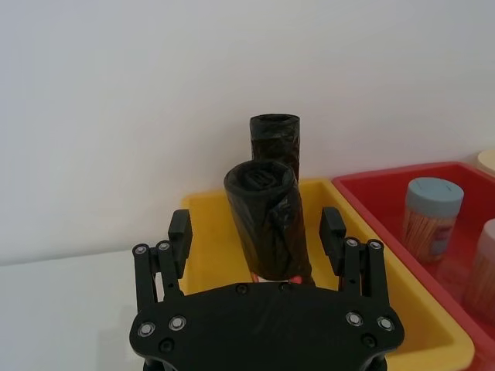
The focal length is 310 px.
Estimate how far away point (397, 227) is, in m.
0.375
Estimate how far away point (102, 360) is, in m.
0.245
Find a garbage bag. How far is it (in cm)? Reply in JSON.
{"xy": [267, 212], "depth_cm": 16.0}
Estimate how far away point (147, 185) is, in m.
0.349
